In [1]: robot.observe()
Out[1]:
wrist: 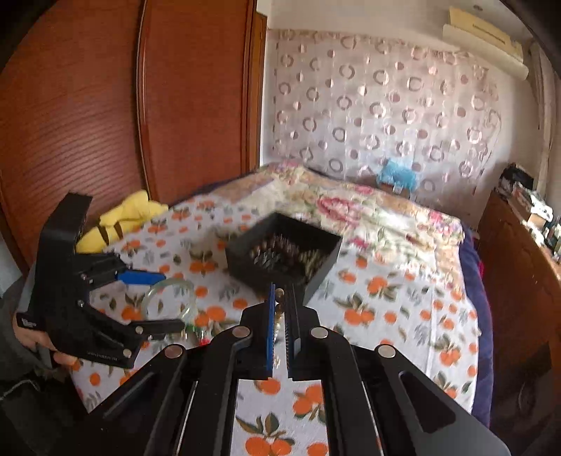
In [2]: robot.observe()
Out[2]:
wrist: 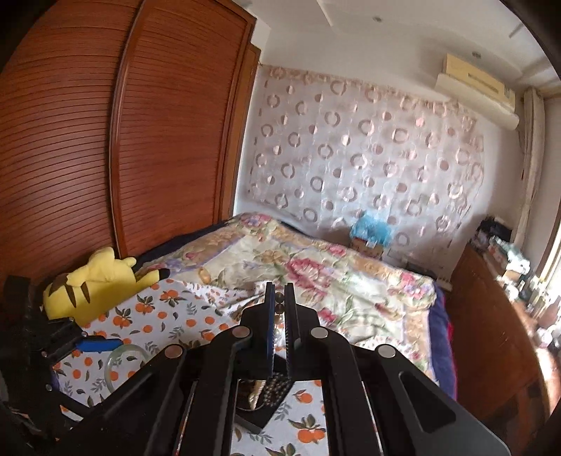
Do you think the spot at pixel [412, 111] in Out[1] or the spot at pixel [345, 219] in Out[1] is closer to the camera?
the spot at pixel [345, 219] in Out[1]
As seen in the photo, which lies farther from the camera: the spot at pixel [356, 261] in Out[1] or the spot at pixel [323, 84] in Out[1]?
the spot at pixel [323, 84] in Out[1]
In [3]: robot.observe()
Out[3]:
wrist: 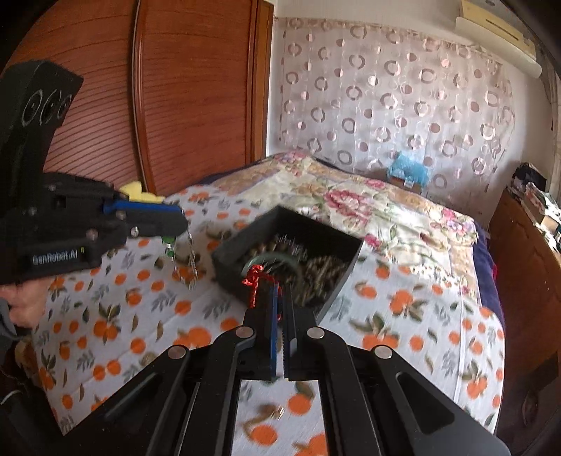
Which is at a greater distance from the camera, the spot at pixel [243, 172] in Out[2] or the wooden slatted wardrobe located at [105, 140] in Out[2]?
the spot at pixel [243, 172] in Out[2]
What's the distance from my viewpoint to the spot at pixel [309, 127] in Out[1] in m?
1.98 metres
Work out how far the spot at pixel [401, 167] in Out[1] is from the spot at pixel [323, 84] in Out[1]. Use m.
1.07 metres
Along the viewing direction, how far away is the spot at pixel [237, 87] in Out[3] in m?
1.00 metres
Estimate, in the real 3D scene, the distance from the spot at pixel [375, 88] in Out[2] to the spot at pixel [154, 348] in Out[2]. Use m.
2.19 metres
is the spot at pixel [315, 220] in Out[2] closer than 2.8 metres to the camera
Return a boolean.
true
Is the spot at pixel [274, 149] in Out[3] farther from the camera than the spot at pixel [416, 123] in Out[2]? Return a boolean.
true
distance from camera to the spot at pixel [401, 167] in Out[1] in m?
1.70 metres
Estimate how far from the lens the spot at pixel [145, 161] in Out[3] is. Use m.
0.75 metres
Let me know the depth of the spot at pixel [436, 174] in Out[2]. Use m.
1.46 metres
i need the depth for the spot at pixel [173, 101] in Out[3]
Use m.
0.73 metres
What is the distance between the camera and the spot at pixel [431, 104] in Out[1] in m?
1.25 metres
